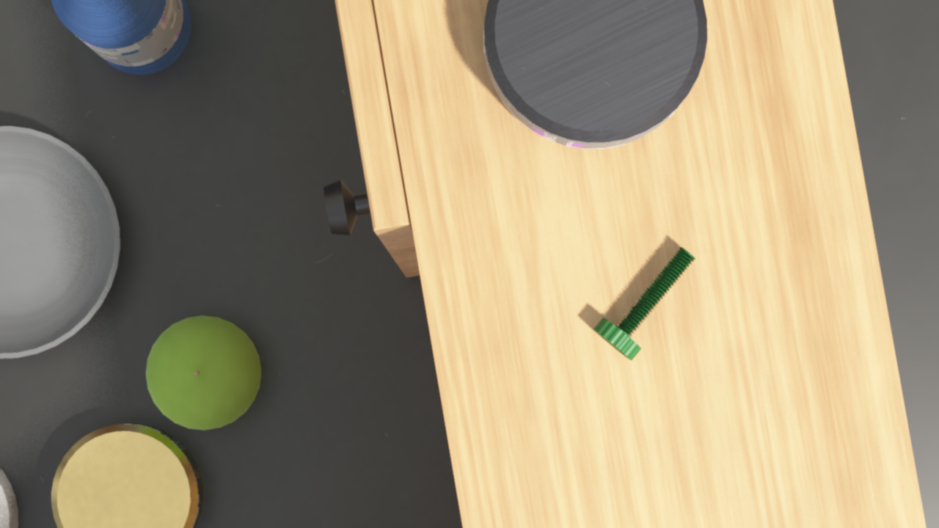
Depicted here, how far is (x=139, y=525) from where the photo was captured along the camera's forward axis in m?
1.38

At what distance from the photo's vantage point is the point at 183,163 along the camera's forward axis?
142.1 cm

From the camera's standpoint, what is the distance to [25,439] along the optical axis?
4.637 feet

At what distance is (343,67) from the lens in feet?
4.67

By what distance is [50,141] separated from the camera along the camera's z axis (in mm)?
1390

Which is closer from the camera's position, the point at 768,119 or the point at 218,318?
the point at 768,119

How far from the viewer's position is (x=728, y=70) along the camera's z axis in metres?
0.94

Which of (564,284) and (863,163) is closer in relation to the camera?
(564,284)

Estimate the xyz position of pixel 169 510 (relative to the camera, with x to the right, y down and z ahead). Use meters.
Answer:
(-0.173, 0.142, 1.377)

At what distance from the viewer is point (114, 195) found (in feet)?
4.66

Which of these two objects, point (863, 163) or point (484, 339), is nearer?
point (484, 339)

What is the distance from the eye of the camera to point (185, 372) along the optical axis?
53.34 inches

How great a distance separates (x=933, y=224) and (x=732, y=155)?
0.51 metres

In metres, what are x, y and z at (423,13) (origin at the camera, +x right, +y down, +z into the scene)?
(-0.018, -0.098, 0.938)

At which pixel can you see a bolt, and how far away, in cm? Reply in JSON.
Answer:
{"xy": [643, 306], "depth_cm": 92.0}

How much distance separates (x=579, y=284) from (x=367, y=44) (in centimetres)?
12.6

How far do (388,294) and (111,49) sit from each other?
0.23 m

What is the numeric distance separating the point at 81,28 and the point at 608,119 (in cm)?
46.0
